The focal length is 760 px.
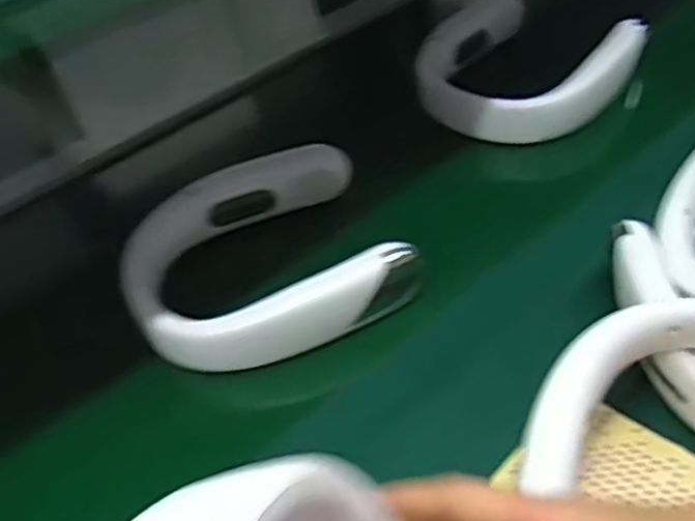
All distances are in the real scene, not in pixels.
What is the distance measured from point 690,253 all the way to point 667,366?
0.331 ft

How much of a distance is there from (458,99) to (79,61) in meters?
1.171

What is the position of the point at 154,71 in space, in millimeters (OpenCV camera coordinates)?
(-412, -401, 1760)

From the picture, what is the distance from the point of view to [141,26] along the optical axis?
1.720 m

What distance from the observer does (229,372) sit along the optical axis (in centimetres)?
55.1

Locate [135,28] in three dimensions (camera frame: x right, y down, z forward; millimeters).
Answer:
(-440, -479, 1715)

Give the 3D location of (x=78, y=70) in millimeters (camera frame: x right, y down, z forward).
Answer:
(-548, -381, 1678)

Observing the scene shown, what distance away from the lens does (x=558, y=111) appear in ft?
2.297

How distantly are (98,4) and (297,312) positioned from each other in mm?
1340

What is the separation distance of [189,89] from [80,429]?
1.356m

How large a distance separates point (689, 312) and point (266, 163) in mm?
371

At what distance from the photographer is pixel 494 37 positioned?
2.701ft

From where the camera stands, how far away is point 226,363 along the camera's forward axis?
1.793 ft

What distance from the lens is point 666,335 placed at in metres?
0.408

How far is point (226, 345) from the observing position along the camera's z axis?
1.782 feet

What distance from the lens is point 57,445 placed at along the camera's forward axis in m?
0.539

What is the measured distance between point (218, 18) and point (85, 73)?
31.0cm

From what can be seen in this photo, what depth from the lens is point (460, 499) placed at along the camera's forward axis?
270mm
